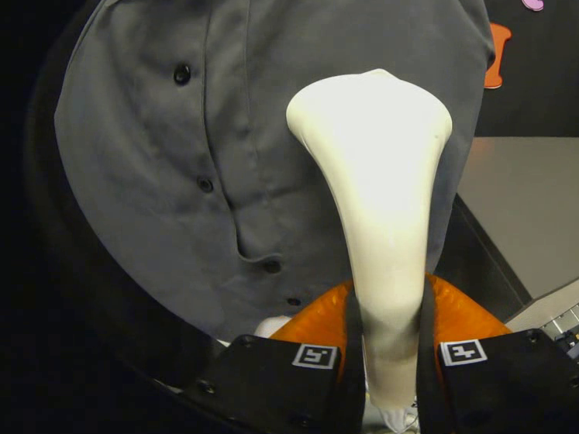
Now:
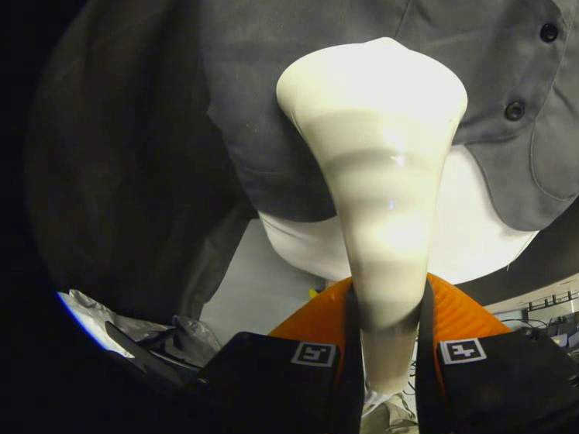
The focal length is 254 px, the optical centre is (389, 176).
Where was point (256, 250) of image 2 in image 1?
hidden
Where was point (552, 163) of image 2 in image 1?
hidden
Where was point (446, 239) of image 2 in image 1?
hidden
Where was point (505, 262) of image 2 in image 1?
hidden
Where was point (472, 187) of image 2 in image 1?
hidden
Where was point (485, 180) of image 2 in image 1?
hidden
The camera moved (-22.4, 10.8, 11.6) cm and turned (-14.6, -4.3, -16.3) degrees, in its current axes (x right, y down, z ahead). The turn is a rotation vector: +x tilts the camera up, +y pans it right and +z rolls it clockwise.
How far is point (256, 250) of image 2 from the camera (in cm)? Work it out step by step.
Same point in image 1: hidden, so can't triangulate
Depth ~ 103.9 cm
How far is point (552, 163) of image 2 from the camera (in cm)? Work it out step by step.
Same point in image 1: hidden, so can't triangulate
Depth ~ 18.7 cm
